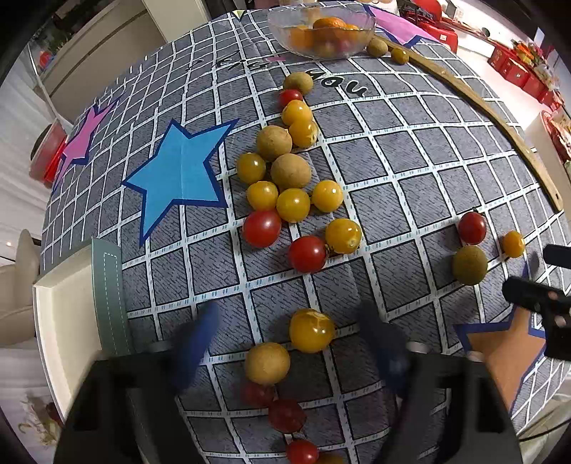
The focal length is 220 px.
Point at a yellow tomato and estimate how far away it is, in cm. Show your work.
Location: (311, 329)
Edge pixels: (288, 331), (335, 331)
Size in pixels = 335 - 288 = 47 px
Physical size ~ 2.5 cm
Distance from the camera = focal length * physical size / size in pixels = 220 * 2.5 / 47 = 11.7 cm
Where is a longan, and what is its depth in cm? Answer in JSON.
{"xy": [267, 362], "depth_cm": 10.6}
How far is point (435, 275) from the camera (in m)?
0.121
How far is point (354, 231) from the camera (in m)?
0.120
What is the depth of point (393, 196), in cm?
13.7
